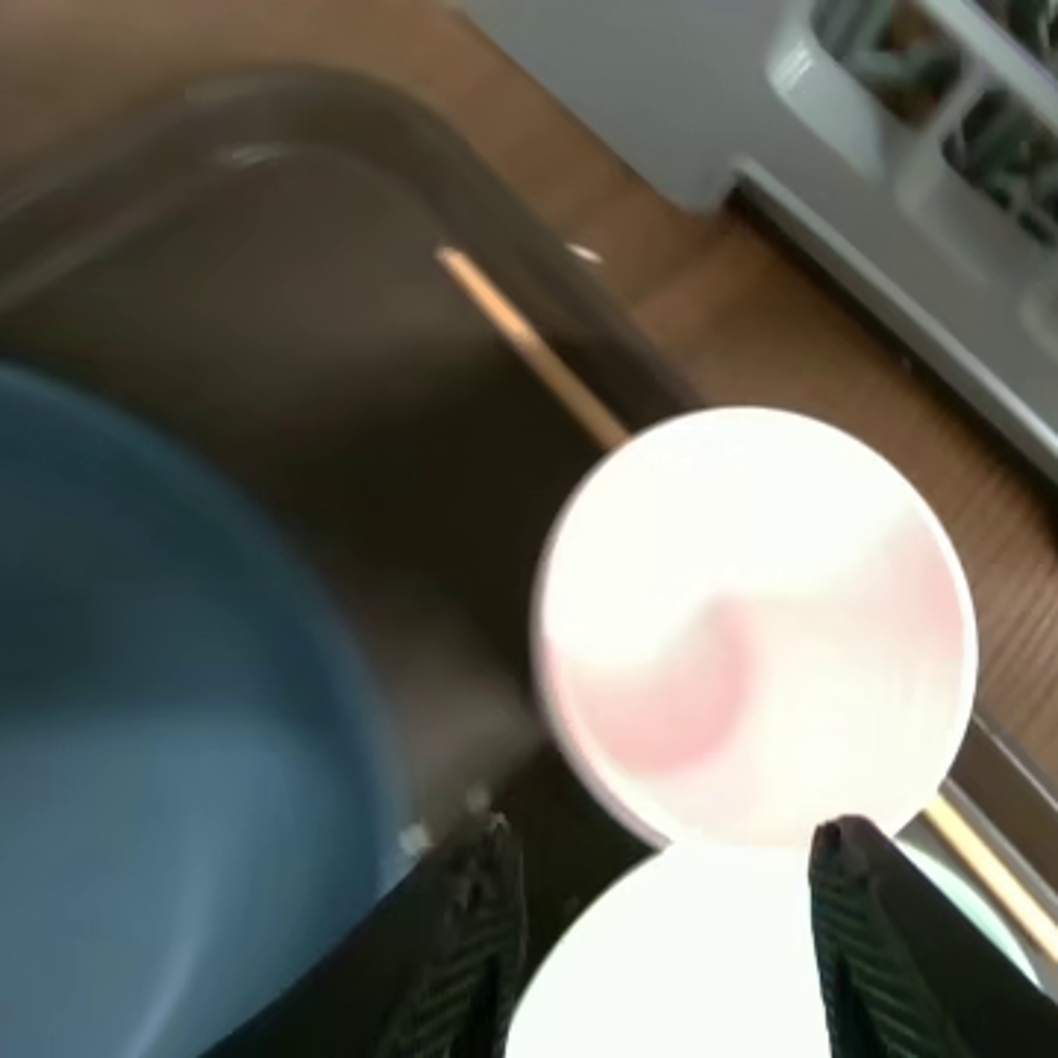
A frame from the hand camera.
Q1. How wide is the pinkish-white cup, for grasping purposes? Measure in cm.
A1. The pinkish-white cup: about 7.6 cm.

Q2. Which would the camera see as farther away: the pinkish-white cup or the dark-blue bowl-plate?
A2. It's the dark-blue bowl-plate.

